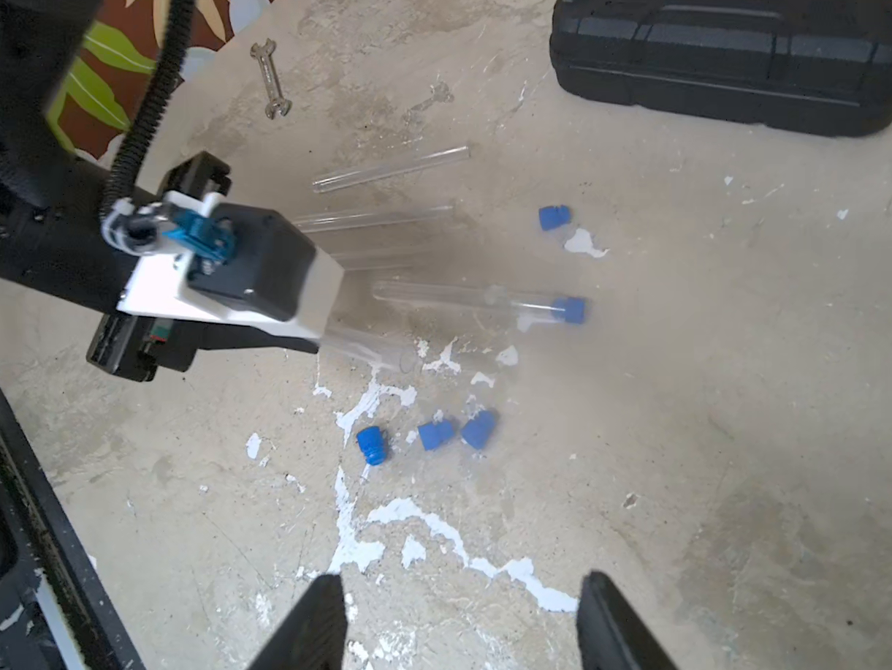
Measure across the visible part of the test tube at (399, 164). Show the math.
True size ≈ 15.1 cm
Edge pixels: (312, 185), (469, 149)
Apparent size = √((469 − 312)² + (185 − 149)²) = 161 px
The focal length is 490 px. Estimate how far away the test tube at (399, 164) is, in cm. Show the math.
Depth = focal length × true size / apparent size = 490 × 15.1 / 161 = 46.0 cm
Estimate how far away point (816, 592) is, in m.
0.235
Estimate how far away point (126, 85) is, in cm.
62.7
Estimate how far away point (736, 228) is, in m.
0.333
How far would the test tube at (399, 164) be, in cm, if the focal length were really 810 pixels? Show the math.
Depth = focal length × true size / apparent size = 810 × 15.1 / 161 = 76.0 cm
